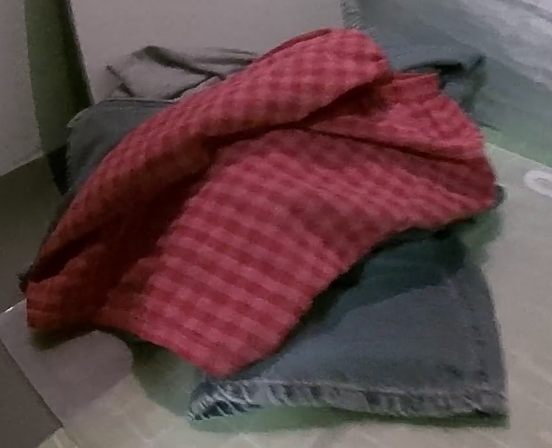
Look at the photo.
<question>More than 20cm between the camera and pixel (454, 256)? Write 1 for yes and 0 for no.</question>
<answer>1</answer>
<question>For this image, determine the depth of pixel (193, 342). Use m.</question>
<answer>0.275m</answer>
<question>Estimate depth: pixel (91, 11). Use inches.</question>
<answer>17.3in</answer>
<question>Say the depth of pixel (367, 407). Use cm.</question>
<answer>26.8cm</answer>
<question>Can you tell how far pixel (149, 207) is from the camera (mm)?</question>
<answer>343mm</answer>
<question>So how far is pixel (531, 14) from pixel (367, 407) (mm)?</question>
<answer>484mm</answer>
